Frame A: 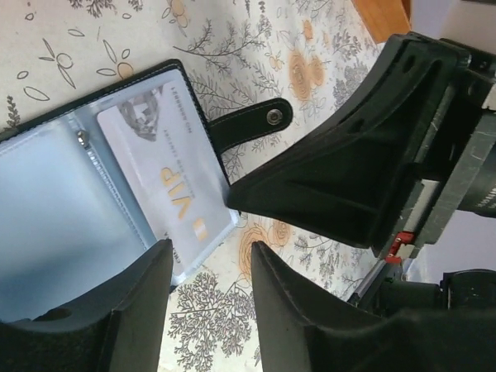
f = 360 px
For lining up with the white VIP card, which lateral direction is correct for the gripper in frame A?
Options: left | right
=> left
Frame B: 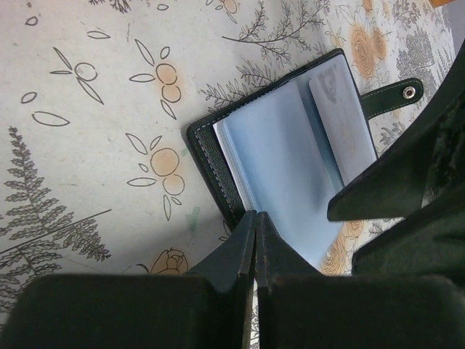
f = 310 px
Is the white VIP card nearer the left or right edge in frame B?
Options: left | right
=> right
